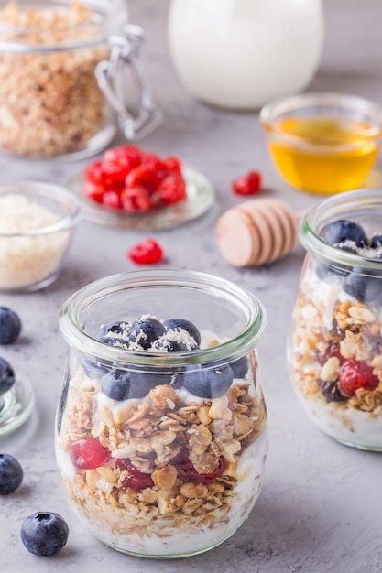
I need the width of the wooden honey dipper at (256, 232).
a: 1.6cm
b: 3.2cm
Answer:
b: 3.2cm
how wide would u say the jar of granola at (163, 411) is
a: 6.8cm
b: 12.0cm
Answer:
a: 6.8cm
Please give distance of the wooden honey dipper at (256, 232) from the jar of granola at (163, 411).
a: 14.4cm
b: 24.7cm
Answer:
b: 24.7cm
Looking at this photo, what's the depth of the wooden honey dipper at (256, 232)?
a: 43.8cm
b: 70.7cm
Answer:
b: 70.7cm
